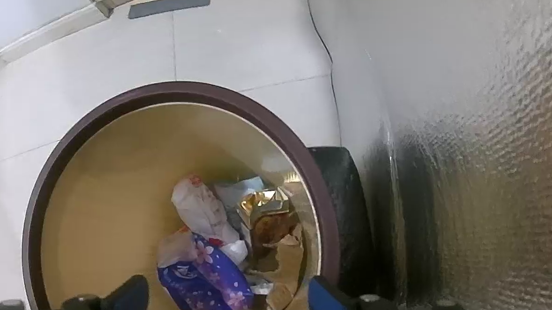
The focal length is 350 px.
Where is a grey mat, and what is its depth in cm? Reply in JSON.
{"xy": [170, 5], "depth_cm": 85.7}
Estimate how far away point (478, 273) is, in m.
0.147
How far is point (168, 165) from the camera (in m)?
0.364
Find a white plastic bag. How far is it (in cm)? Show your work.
Location: (198, 206)
Edges: (177, 184), (244, 259)
Size in pixels = √((244 - 177)² + (259 - 184)²) = 101 px
True size ≈ 12.1 cm
Distance from the camera = focal length × true size / size in pixels = 350 × 12.1 / 101 = 41.9 cm
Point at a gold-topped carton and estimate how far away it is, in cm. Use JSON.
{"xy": [264, 208], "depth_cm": 38.8}
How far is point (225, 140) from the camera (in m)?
0.309
